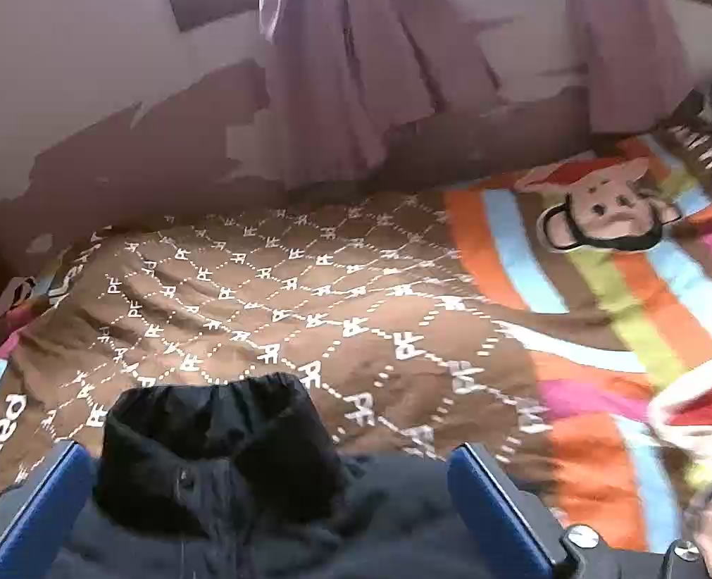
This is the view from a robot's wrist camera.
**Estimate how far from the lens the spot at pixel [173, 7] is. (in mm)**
734

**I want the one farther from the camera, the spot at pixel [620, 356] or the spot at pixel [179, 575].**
spot at pixel [620, 356]

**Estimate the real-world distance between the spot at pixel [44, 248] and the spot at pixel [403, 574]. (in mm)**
1281

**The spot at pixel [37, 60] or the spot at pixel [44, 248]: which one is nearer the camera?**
spot at pixel [37, 60]

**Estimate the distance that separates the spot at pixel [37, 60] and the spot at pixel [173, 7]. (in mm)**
382

